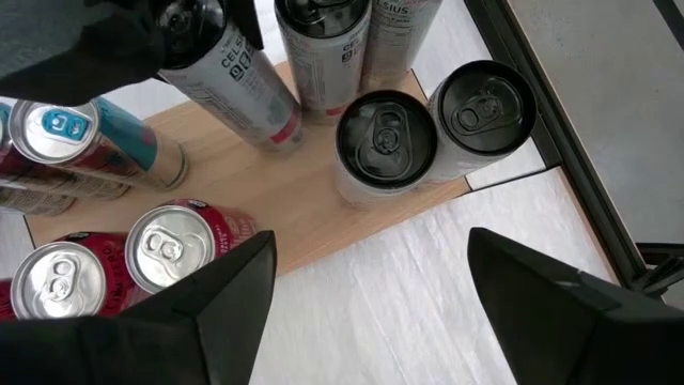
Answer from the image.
Say whether pixel x=613, y=75 is located less than 210 centimeters from the camera that shot this. Answer yes or no.
=> yes
Tell which is farther away: pixel x=244, y=55 or pixel x=155, y=169.
=> pixel x=155, y=169
Please estimate how far pixel x=155, y=169 lies from pixel x=42, y=281.
=> roughly 11.4 centimeters
hey which is further back, pixel x=42, y=281 or pixel x=592, y=25
=> pixel x=592, y=25
